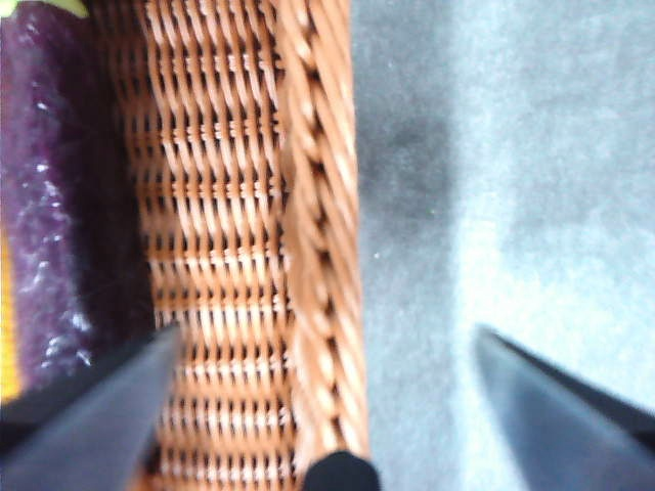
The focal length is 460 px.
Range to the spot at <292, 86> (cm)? Around 11.6 cm.
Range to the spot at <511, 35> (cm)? Around 14.7 cm.
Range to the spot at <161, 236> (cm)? Around 15.9 cm.
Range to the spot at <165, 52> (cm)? Around 15.1 cm.
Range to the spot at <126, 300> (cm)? Around 14.8 cm.
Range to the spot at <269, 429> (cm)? Around 16.9 cm.
